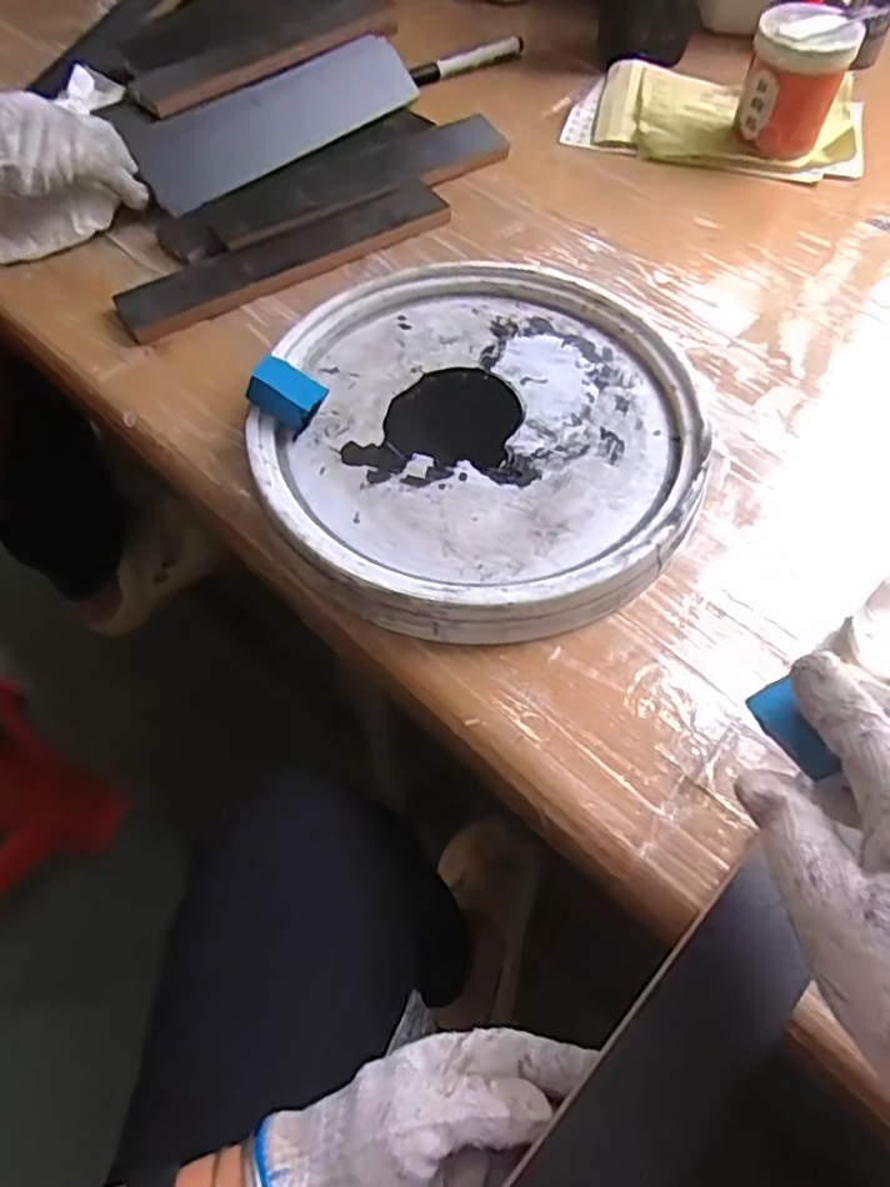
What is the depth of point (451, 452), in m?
0.465
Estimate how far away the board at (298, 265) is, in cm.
59.9
